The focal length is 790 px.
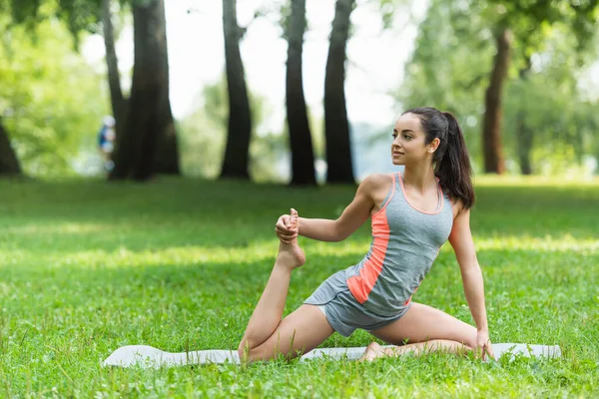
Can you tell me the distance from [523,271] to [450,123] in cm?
411

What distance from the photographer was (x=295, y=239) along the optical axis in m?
4.79

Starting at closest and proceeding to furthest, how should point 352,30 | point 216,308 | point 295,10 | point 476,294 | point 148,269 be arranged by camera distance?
point 476,294 < point 216,308 < point 148,269 < point 295,10 < point 352,30

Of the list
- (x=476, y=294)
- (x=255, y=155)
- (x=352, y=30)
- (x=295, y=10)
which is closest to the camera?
(x=476, y=294)

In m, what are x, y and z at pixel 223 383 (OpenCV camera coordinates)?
(-0.41, 0.98, 4.23)

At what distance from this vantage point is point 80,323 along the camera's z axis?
6270mm

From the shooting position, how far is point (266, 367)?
4613mm

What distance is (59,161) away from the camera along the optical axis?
51.1 meters

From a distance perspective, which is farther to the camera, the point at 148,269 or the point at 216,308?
the point at 148,269

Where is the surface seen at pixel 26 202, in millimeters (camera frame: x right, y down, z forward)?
(-6601, 84, 19141)

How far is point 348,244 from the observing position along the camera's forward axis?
11.6 meters

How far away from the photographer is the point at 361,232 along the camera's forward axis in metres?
13.2

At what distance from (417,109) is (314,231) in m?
1.00

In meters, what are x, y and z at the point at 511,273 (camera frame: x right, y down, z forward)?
(2.27, 0.80, 8.48)

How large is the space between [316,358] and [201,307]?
8.03ft

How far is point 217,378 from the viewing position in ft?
14.2

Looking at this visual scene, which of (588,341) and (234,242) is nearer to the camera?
(588,341)

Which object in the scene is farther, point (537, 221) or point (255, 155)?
point (255, 155)

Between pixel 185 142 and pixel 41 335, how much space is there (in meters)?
62.3

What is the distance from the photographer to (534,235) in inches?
483

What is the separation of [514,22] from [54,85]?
33.3m

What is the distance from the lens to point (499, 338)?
5598 mm

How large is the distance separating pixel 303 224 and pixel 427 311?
100 cm
